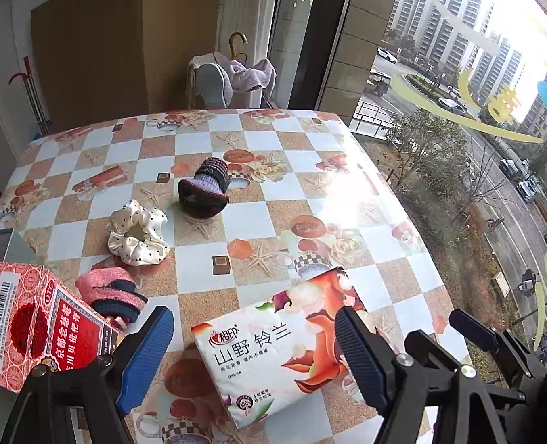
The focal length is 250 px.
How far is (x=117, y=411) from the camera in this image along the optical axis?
1.70 inches

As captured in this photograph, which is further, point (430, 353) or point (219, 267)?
point (219, 267)

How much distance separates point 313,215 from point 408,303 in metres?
0.192

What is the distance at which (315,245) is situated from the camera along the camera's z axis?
33.0 cm

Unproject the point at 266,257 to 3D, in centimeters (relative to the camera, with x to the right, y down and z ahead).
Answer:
(-0.8, 4.4, 30.4)

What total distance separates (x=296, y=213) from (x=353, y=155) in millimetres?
227

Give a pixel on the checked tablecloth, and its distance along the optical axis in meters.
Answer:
(340,219), 0.371 meters

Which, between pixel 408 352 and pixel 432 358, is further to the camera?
pixel 408 352

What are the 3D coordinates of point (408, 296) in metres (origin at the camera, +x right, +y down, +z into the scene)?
(0.197, 0.102, 0.307)

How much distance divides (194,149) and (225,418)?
40.9 cm

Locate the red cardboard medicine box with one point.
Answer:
(26, 328)

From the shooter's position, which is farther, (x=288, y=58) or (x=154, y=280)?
(x=288, y=58)

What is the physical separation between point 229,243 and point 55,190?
1.071 ft

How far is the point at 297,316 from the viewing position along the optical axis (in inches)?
7.69

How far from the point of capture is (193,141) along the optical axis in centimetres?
42.5

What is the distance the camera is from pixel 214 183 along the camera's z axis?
12.14 inches

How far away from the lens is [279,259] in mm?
306

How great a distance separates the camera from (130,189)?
331 mm

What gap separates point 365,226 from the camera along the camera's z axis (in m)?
0.373
